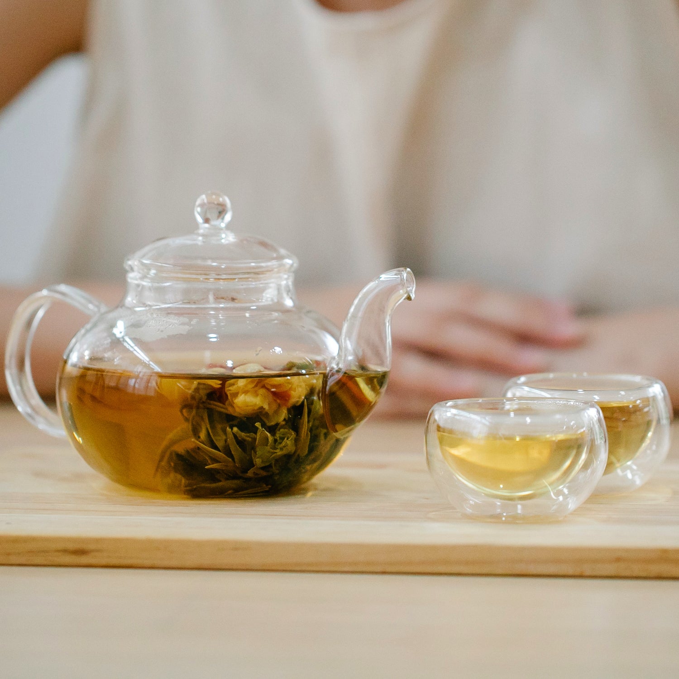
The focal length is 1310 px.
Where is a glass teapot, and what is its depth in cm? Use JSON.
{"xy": [209, 366], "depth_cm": 54.4}
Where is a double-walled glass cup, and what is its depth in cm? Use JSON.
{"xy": [515, 456], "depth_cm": 51.7}
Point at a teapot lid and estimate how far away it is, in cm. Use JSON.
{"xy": [210, 250], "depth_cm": 56.8}
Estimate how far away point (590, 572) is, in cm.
48.4
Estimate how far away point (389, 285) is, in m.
0.567
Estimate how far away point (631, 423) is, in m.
0.575
